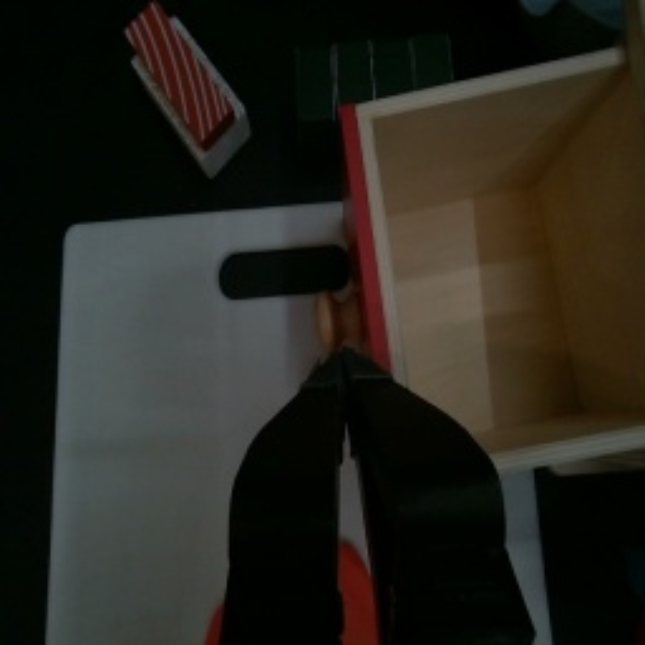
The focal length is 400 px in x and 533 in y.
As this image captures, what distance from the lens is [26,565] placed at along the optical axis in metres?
0.227

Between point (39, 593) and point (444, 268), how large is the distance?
10.72 inches

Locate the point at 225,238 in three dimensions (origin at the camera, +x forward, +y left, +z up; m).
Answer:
(0.249, 0.060, 0.040)

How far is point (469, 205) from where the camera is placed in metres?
0.236

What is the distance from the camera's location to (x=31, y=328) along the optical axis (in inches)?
9.69

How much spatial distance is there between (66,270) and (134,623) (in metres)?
0.165

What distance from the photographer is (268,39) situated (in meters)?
0.271

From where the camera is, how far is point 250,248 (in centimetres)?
24.8

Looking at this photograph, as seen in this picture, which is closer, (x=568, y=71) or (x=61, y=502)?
(x=568, y=71)

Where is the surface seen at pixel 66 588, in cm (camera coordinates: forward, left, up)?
(22.2, 14.4, -11.3)

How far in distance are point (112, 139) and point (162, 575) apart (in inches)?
8.28

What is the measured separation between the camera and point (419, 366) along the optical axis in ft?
0.730

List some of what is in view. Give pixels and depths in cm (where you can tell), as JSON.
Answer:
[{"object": "knob", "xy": [326, 321]}, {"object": "striped toy", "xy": [187, 71], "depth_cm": 23.9}]

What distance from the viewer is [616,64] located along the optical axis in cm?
15.3

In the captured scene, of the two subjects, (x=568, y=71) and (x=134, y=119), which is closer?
(x=568, y=71)

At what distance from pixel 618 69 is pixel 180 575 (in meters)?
0.277

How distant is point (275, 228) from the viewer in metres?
0.249
